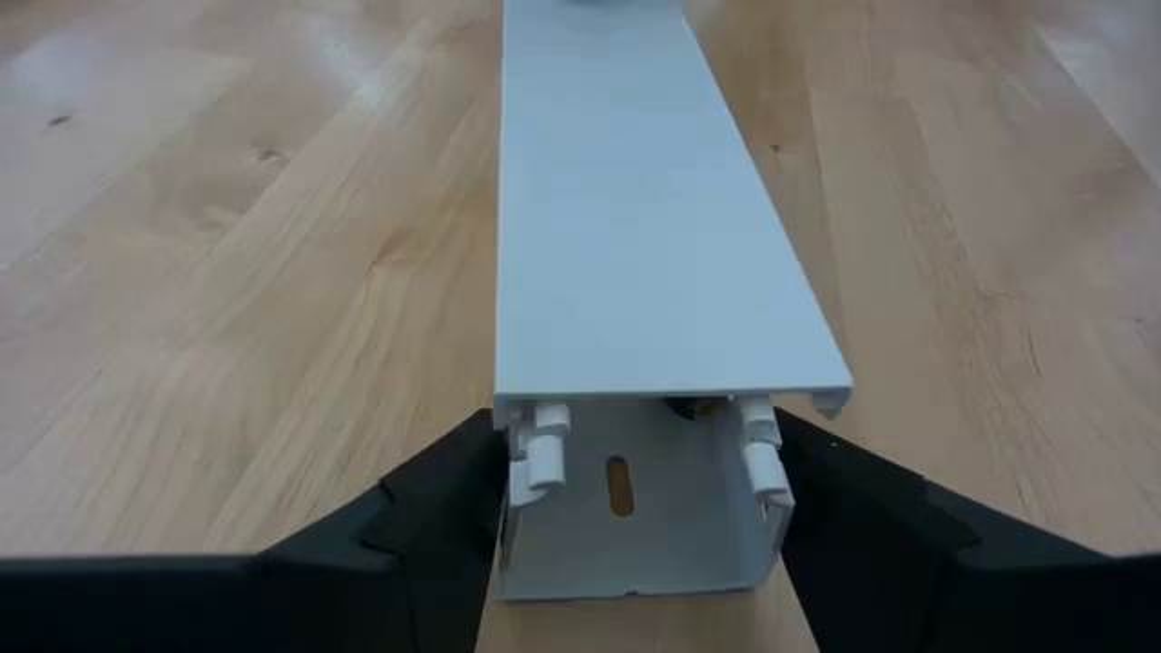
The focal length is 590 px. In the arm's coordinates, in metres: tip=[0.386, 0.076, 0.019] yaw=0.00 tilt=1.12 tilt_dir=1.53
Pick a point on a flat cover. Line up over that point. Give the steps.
Flat cover: pixel (635, 218)
Going straight down, the gripper lands at: (638, 435)
Offset right in the image: about -0.004 m
Offset up in the image: about 0.023 m
Image right, in the arm's axes = (cos(yaw), sin(yaw)) = (cos(0.00), sin(0.00)) = (1.000, 0.000)
Image up, in the arm's axes = (-sin(yaw), cos(yaw)) = (0.000, 1.000)
Move = offset right * image right + offset up * image up = -0.004 * (1.000, 0.000) + 0.023 * (0.000, 1.000) = (-0.004, 0.023) m
Target = tip + move = (0.386, 0.076) + (-0.004, 0.023) = (0.382, 0.099) m
Distance to move = sqrt((-0.004)^2 + 0.023^2) = 0.023 m
Lined up before the move (within 0.02 m)? 0.023 >= 0.02, so no
